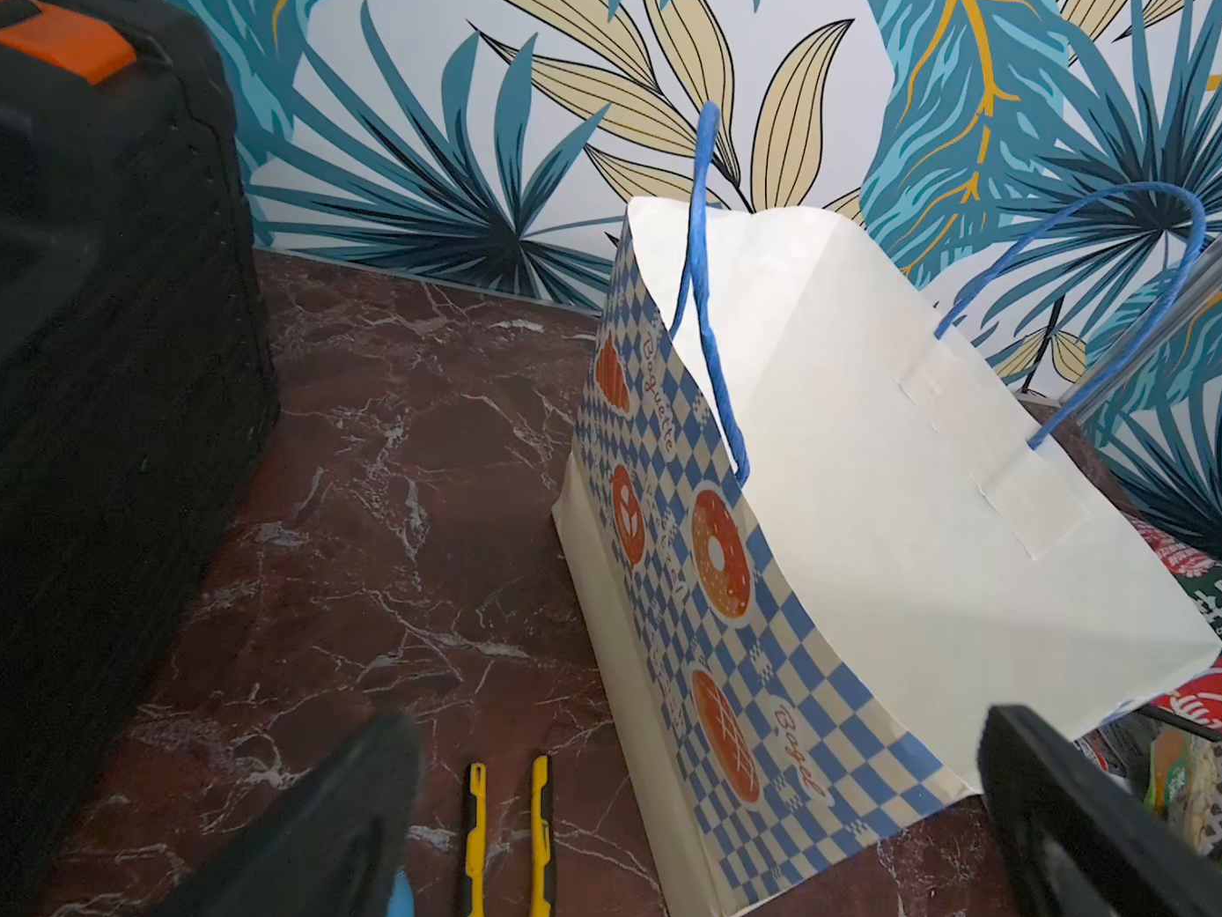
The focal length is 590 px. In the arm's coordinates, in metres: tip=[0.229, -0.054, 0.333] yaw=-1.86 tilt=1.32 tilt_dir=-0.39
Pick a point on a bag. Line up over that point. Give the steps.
Bag: at (814, 690)
Spot straight below the gripper: below the picture
Error right in the picture ≈ 0.067 m
Error up in the picture ≈ 0.044 m
Picture right, in the arm's axes = (cos(yaw), sin(yaw)) = (cos(-1.86), sin(-1.86)) = (-0.285, -0.958)
Picture up, in the arm's axes = (-sin(yaw), cos(yaw)) = (0.958, -0.285)
Move = error right · picture right + error up · picture up = 0.067 · (-0.285, -0.958) + 0.044 · (0.958, -0.285) = (0.023, -0.077) m
New position = tip + move = (0.229, -0.054) + (0.023, -0.077) = (0.252, -0.131) m
Distance to move = √(0.023² + (-0.077)²) = 0.080 m
Lined up to begin with (within 0.02 m)? 0.080 ≥ 0.02, so no
